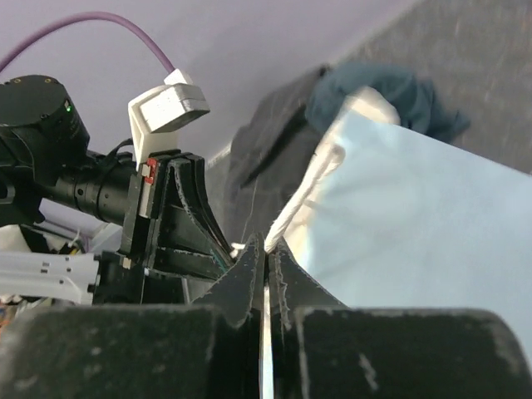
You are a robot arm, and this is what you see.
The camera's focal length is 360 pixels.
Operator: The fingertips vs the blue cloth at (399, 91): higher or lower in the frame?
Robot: In the frame, the fingertips appear lower than the blue cloth at (399, 91).
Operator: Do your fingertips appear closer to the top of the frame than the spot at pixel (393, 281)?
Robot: Yes.
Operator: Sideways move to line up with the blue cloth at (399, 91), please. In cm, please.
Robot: Roughly 15.1 centimetres right for the blue cloth at (399, 91).
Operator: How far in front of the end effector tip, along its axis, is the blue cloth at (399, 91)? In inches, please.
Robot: 11.1 inches.
